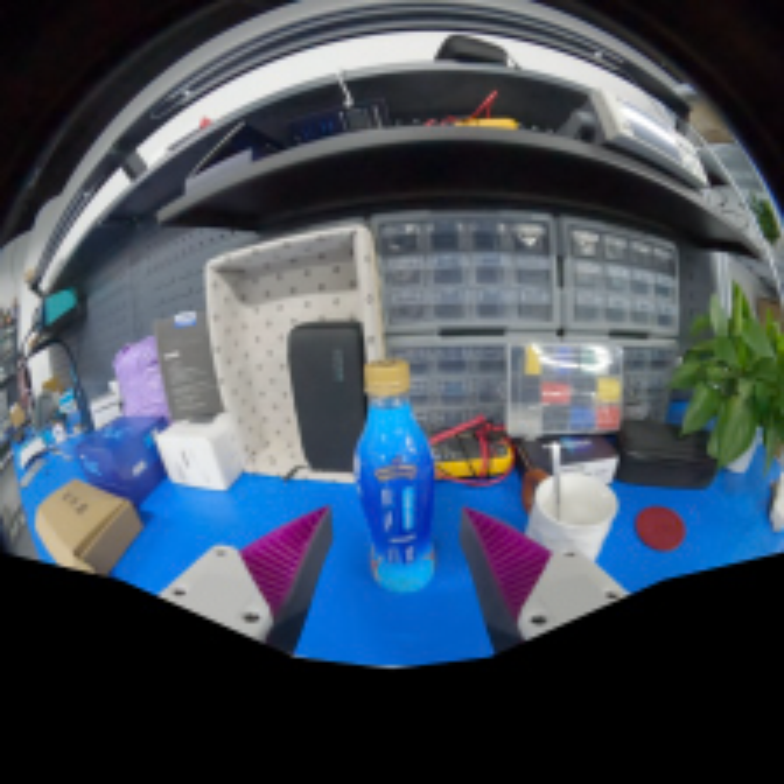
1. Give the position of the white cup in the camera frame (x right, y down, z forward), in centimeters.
(16.4, 11.0, 23.1)
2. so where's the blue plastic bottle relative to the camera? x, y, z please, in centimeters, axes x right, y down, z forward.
(0.5, 6.9, 20.7)
